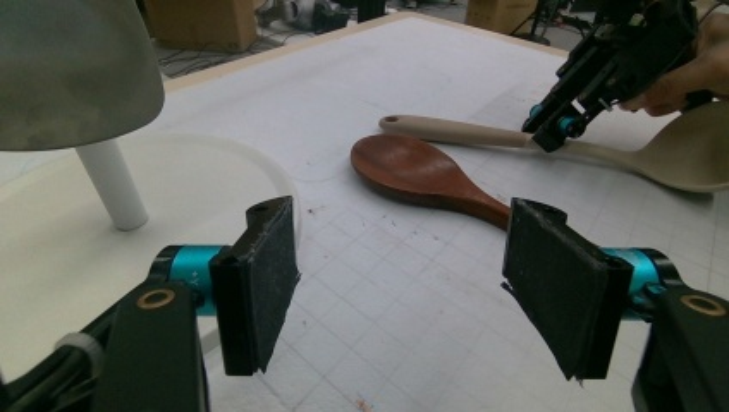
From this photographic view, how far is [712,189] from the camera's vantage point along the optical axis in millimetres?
286

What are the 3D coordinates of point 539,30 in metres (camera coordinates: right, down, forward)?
(1.355, -1.369, 2.884)

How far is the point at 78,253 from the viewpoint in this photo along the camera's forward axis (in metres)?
0.21

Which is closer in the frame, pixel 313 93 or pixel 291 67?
pixel 313 93

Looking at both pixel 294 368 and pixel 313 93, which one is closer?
pixel 294 368

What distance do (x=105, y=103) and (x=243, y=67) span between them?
344 mm

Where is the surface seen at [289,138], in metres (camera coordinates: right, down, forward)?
(-0.068, -0.061, 0.338)

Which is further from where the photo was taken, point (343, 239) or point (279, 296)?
point (343, 239)

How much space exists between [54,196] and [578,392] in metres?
0.33

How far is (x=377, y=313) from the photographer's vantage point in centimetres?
20.7

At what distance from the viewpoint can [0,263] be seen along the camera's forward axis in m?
0.20

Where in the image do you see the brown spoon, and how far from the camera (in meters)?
[422,177], 0.282 meters

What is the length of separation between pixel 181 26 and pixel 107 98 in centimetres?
241.1

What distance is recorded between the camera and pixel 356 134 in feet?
1.15

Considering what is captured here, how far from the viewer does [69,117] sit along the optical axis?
0.466 ft

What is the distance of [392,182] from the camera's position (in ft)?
0.89

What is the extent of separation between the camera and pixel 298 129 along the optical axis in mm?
351

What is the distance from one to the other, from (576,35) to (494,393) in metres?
3.47
